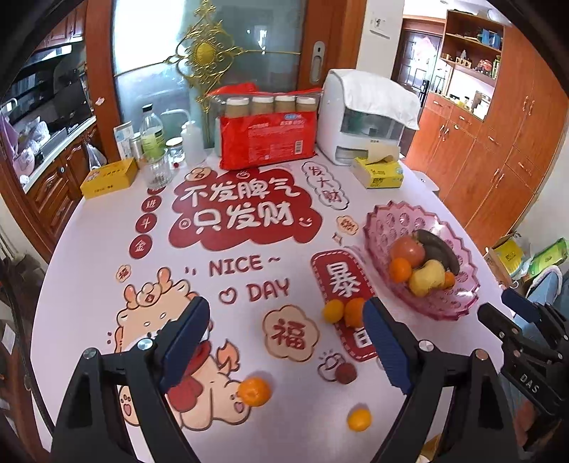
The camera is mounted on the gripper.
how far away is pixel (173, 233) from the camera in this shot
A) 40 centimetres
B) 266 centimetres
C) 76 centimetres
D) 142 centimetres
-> A
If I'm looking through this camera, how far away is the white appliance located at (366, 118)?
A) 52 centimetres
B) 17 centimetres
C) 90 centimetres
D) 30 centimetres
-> A
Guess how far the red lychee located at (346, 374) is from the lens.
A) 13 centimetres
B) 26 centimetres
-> B
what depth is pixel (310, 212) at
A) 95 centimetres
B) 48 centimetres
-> B
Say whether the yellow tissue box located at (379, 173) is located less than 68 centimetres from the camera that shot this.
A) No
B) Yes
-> B
